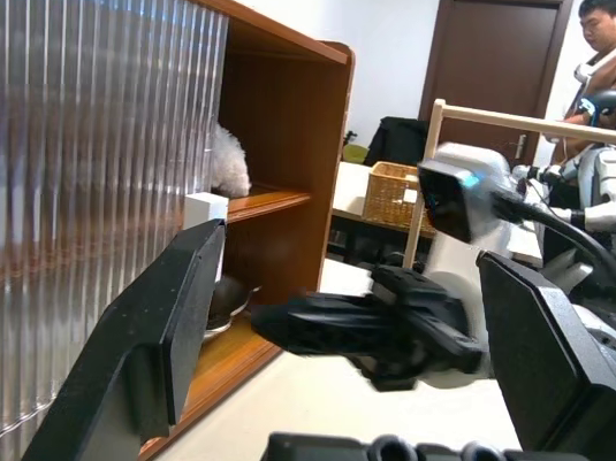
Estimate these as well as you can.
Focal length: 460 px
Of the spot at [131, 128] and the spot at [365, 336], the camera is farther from the spot at [131, 128].
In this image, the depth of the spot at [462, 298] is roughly 23 cm.
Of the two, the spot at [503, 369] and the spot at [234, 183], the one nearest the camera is the spot at [503, 369].
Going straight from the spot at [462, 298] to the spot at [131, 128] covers 20 cm.
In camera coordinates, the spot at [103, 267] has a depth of 25 cm.
